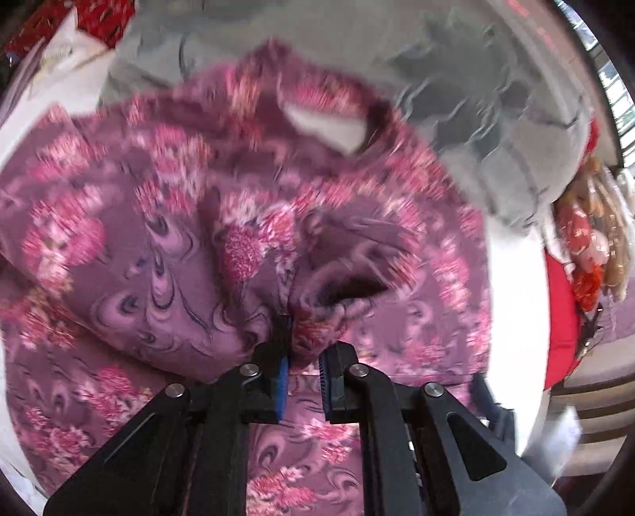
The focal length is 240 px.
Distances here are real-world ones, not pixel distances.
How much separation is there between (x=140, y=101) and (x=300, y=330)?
0.655 ft

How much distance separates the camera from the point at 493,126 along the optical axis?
0.497ft

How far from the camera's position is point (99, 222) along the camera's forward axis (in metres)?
0.110

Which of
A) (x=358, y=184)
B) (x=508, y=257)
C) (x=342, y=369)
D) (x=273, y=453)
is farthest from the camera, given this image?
(x=508, y=257)

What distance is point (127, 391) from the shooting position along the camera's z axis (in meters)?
0.096

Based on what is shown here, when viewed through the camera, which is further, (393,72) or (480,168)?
(480,168)

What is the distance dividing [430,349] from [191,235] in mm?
192

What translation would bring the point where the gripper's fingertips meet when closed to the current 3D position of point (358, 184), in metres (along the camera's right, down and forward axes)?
(0.037, -0.090, 0.041)

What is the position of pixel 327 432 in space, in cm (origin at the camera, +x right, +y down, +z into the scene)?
(1.2, 10.9, 12.7)

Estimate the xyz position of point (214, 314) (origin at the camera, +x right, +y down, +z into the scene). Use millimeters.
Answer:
(-50, 29, 122)

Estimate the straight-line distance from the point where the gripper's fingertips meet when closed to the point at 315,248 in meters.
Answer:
0.042

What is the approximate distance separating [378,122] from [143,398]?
25.2 centimetres

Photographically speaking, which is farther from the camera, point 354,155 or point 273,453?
point 354,155

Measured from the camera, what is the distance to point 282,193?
15.1 cm

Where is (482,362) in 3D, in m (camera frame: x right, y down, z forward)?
(0.183, 0.107, 0.193)

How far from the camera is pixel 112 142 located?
4.92 inches

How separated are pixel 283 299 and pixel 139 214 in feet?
0.334

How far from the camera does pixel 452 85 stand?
132 mm

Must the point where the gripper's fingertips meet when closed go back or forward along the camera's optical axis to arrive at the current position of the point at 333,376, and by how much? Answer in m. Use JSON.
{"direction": "back", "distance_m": 0.055}

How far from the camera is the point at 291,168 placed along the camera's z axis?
6.17 inches

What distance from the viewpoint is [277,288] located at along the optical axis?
127 mm

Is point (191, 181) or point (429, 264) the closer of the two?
point (191, 181)

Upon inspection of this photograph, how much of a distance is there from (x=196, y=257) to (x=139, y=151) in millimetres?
93

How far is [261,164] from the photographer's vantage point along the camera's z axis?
0.493ft

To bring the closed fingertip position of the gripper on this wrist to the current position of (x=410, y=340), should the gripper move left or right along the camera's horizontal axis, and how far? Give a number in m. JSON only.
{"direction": "right", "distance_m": 0.078}

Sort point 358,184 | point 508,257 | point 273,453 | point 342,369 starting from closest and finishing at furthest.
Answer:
1. point 342,369
2. point 273,453
3. point 358,184
4. point 508,257

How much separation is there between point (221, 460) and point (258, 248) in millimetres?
106
